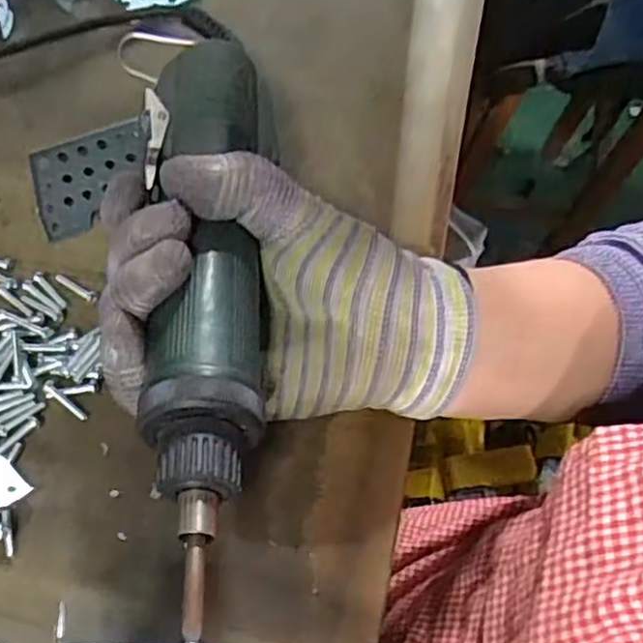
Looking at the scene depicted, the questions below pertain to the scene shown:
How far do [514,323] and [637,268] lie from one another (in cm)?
7.7

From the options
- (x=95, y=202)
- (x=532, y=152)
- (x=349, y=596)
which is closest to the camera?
(x=349, y=596)

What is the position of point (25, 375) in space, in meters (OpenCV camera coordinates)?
(-0.129, 0.024, 0.280)

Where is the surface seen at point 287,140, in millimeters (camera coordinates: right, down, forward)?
(-23, -88, 381)

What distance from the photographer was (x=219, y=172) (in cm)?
24.7

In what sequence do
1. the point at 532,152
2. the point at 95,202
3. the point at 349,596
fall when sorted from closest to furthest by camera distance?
the point at 349,596
the point at 95,202
the point at 532,152

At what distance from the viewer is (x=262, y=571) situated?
0.854 feet

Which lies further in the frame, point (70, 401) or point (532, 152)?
point (532, 152)

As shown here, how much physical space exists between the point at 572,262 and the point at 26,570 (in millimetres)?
275

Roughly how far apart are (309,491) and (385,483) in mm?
31

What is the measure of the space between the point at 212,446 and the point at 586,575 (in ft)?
0.413

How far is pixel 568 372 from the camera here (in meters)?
0.312

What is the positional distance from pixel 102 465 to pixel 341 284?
0.397 ft

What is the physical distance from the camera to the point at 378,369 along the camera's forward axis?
0.871 ft

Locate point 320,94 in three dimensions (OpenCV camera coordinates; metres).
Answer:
(-0.007, -0.115, 0.405)

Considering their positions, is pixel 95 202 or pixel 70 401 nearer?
pixel 70 401

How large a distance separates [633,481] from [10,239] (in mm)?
278

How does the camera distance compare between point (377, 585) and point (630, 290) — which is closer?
point (377, 585)

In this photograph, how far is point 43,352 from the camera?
0.289 meters

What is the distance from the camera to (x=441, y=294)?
0.283 meters

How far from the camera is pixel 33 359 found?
0.288 metres

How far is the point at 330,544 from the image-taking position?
10.72 inches

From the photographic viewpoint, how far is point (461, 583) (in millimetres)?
330
